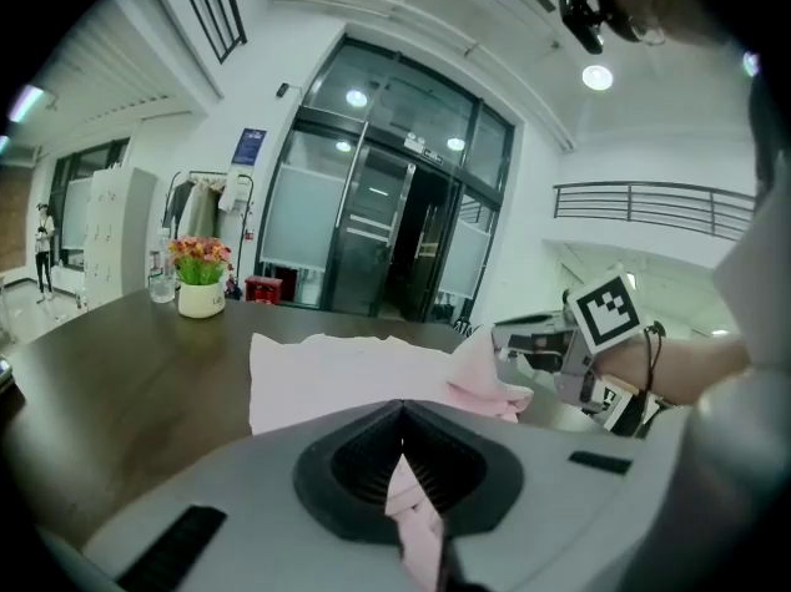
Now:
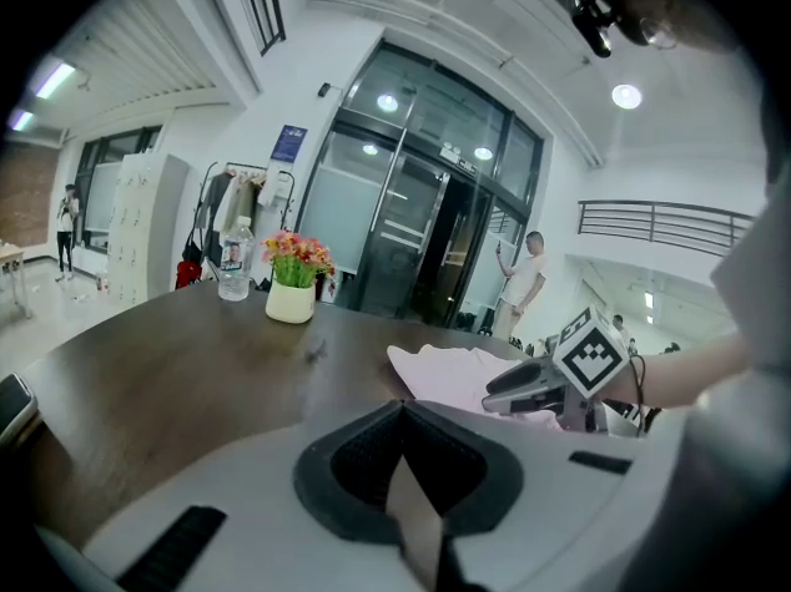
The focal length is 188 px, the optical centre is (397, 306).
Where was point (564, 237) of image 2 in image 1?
[540, 222]
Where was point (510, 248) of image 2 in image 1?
[484, 236]
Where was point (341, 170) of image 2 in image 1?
[305, 168]
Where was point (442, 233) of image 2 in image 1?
[412, 225]
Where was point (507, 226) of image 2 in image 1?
[482, 215]
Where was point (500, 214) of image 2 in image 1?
[476, 205]
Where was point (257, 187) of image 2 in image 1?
[217, 193]
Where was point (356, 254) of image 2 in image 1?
[322, 252]
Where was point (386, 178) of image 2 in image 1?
[348, 173]
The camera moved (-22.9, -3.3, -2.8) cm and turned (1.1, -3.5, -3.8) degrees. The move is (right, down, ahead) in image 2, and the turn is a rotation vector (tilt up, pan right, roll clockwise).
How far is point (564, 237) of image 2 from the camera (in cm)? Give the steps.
Match in image 1: (540, 222)
Lens distortion: too large to triangulate
Depth ≈ 293.1 cm
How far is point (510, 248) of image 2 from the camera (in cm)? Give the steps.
Match in image 1: (484, 236)
Lens distortion: too large to triangulate
Depth ≈ 306.6 cm
